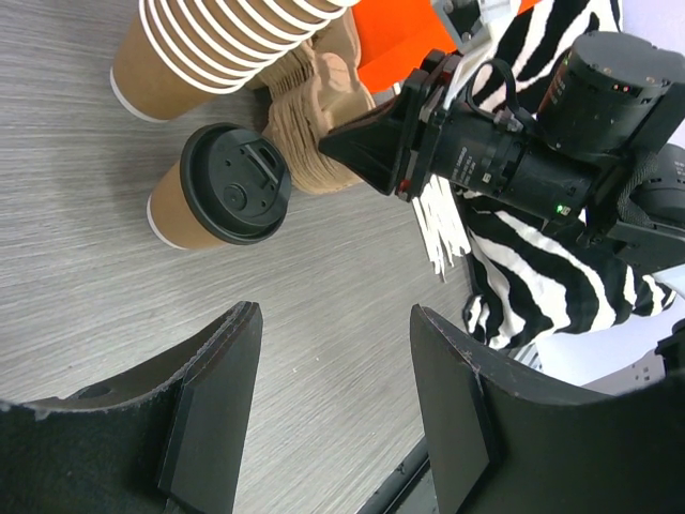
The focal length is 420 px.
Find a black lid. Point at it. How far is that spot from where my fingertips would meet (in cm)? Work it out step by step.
Where the fingertips would meet: at (334, 310), depth ≈ 14.9 cm
Black lid: at (233, 171), depth ≈ 28.9 cm
Forward = object depth − fingertip depth = 28.9 − 14.9 = 14.0 cm
Right of the fingertips ≈ -7.2 cm
Down from the fingertips ≈ -7.8 cm
Straight-line distance = √(forward² + right² + down²) = √(14.0² + (-7.2)² + (-7.8)²) = 17.6 cm
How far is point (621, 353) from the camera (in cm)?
86.7
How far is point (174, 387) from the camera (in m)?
0.075
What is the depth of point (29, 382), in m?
0.265
